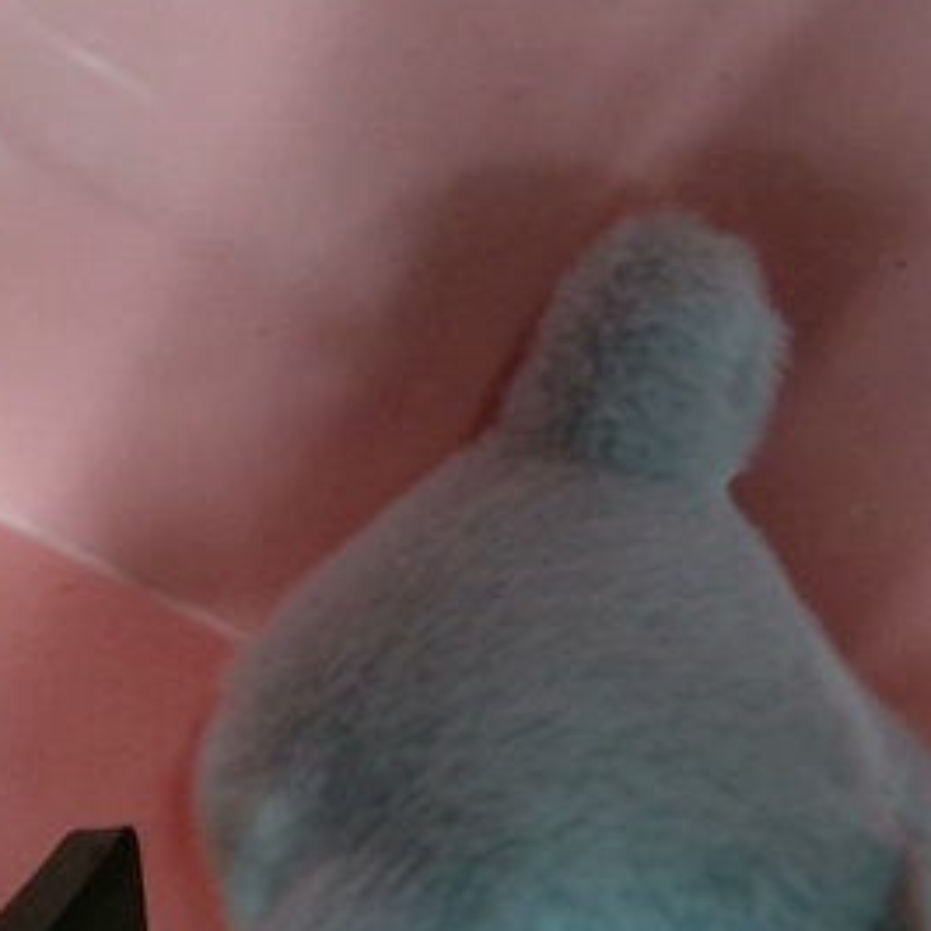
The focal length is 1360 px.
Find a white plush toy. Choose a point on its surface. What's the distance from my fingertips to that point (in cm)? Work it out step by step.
Where the fingertips would meet: pixel (546, 845), depth ≈ 16.4 cm
White plush toy: pixel (575, 838), depth ≈ 12.8 cm
Ahead = object depth - fingertip depth = 12.8 - 16.4 = -3.6 cm
Right of the fingertips ≈ 0.5 cm
Down from the fingertips ≈ -1.4 cm
Distance = √(ahead² + right² + down²) = √((-3.6)² + 0.5² + (-1.4)²) = 3.9 cm
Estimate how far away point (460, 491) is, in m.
0.153
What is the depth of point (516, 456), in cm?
15.8
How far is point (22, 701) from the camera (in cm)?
18.2
